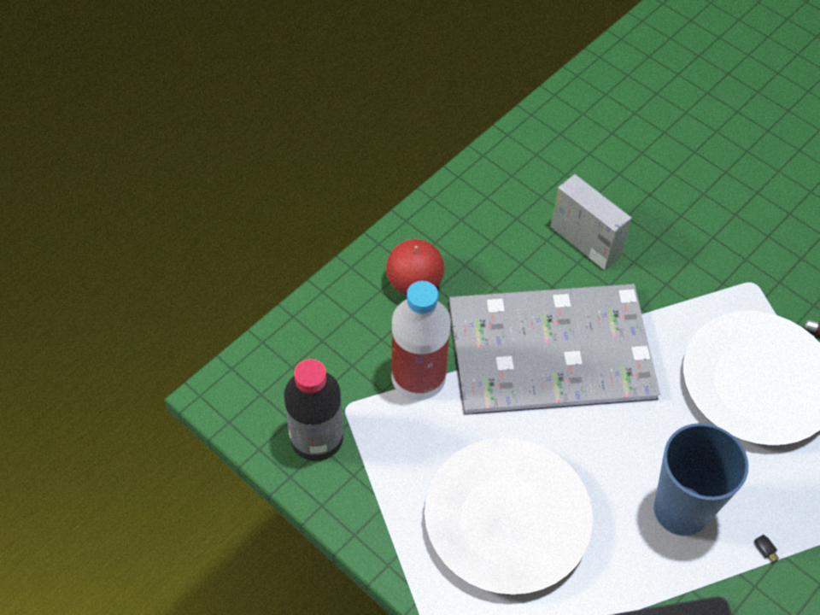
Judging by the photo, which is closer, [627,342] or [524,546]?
[524,546]

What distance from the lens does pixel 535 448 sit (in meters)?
1.251

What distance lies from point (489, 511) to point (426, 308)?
221mm

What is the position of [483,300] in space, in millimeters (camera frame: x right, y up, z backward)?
(83, 8, -1361)

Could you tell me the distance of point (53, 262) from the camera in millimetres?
2419

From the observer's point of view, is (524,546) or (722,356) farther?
(722,356)

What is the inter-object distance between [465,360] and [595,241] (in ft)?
0.691

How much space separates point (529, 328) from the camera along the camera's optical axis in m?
1.341

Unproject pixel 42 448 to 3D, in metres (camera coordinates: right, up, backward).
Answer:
(-0.665, -0.256, -2.194)

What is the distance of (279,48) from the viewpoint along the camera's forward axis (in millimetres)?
2753

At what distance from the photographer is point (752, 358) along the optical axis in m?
1.334

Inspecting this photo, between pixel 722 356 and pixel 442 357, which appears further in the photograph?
pixel 722 356

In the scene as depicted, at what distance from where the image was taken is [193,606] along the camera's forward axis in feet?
6.690

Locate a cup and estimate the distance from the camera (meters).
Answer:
[700, 472], 1.220 meters

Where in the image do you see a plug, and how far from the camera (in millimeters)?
(766, 547), 1208 millimeters

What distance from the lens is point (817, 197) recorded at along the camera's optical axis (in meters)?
1.465

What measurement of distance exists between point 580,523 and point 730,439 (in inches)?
6.73

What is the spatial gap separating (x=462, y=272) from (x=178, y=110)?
1.426 metres

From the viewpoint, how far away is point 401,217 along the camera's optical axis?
1.438m
